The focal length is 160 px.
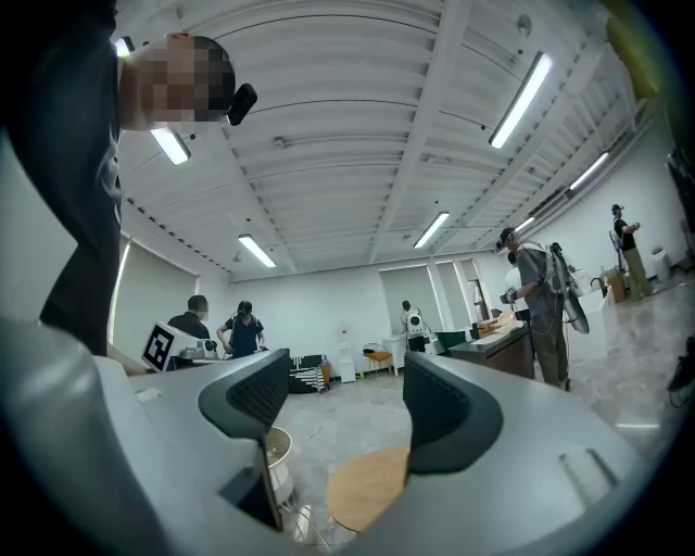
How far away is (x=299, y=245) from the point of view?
3311mm

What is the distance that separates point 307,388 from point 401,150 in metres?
4.021

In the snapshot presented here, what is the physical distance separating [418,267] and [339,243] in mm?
2502

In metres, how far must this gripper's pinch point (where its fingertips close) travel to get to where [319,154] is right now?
1.976

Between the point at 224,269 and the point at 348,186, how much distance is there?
3775 millimetres

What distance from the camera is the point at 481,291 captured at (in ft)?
14.169

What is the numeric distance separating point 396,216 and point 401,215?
83 mm

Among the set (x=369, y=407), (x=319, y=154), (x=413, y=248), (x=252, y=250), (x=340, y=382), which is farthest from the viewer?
(x=413, y=248)

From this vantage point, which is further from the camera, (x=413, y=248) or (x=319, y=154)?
(x=413, y=248)

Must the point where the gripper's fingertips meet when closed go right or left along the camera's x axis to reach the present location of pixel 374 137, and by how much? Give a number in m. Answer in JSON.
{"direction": "right", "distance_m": 0.306}

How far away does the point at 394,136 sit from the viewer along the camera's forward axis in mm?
1409

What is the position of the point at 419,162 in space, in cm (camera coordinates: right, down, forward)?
(93.9, -140.5, 174.8)

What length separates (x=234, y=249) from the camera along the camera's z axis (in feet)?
9.714

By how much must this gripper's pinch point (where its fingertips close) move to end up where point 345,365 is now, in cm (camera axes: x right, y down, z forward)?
(1.9, 193.6, 318.5)

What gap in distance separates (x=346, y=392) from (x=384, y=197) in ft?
11.034

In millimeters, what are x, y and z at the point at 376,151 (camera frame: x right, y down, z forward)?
(346, -1365, 1583)

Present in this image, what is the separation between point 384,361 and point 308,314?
212.7 centimetres

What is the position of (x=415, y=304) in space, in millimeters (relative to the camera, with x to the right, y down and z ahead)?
(1851, 824, 4126)

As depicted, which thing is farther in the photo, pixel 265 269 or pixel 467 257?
pixel 467 257

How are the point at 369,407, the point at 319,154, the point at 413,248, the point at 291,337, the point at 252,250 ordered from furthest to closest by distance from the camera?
the point at 413,248
the point at 291,337
the point at 252,250
the point at 369,407
the point at 319,154

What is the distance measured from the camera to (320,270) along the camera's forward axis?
4.260 meters

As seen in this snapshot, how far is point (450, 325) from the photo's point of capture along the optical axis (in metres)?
3.884

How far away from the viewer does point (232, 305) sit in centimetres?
384.0

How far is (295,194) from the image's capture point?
203.6 centimetres

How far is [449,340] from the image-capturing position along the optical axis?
3.278m

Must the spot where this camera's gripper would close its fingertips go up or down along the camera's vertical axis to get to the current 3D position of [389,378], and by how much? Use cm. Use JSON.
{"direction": "down", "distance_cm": 207.9}

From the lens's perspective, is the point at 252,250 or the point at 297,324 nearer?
the point at 252,250
